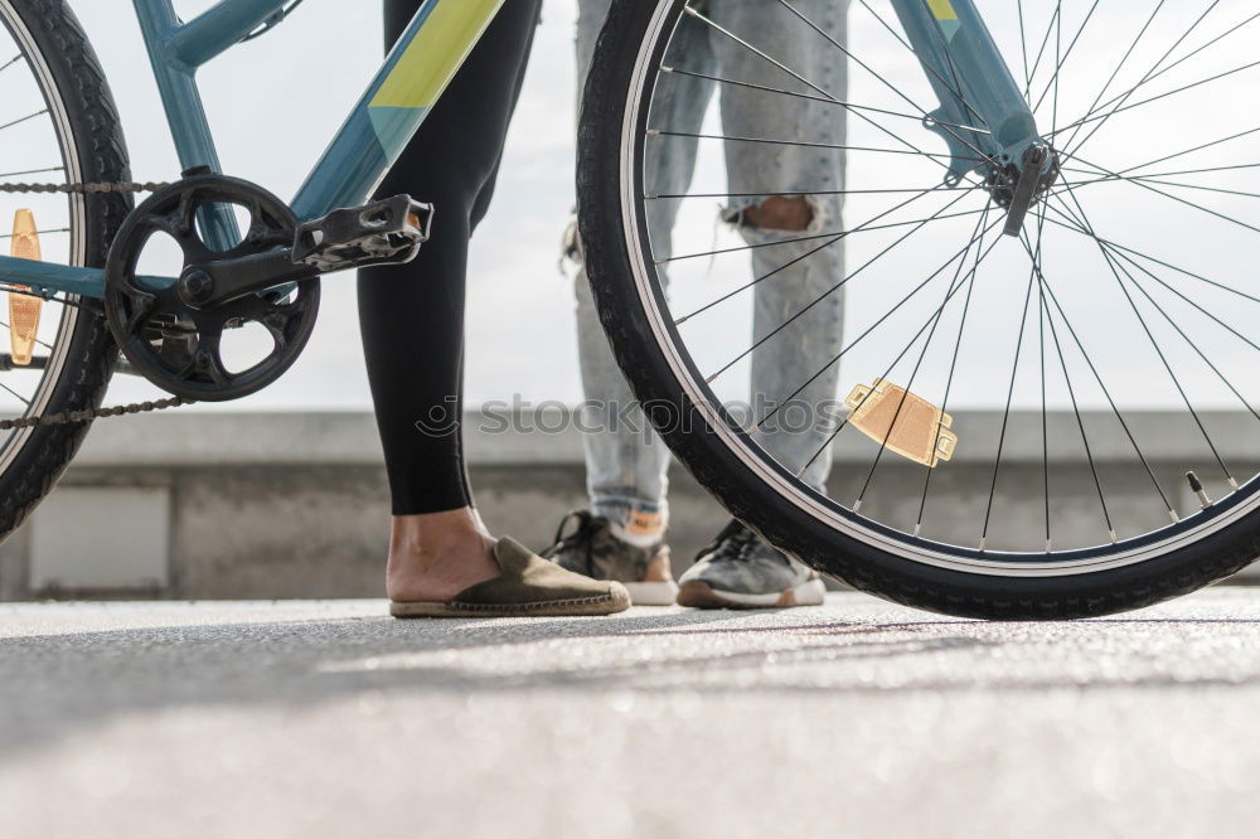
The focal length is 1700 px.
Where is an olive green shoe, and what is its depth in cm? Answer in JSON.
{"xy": [526, 591], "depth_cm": 156.2}
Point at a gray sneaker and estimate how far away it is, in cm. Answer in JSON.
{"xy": [747, 576], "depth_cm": 171.3}
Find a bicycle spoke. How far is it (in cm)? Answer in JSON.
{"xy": [809, 144], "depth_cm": 155.5}
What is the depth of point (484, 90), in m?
1.56
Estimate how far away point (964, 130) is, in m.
1.50
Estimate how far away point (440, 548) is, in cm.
156.1
